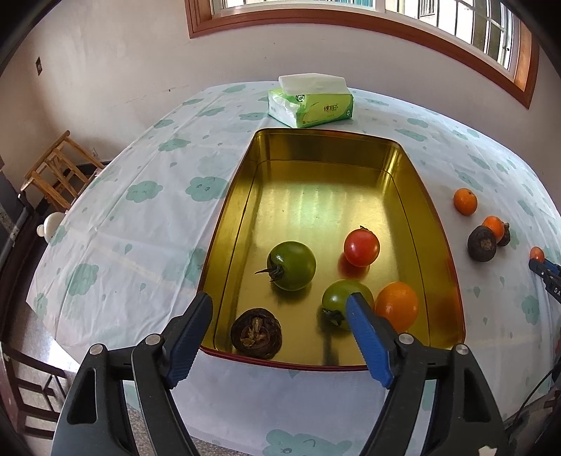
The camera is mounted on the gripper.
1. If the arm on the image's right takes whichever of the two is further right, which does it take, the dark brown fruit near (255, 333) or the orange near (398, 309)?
the orange
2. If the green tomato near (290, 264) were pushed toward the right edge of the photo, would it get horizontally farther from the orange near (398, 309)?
no
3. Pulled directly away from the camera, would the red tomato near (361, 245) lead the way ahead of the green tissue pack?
no
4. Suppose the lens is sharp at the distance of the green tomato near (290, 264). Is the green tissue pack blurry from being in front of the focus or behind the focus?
behind the focus
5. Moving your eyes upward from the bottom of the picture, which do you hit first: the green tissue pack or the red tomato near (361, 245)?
the red tomato
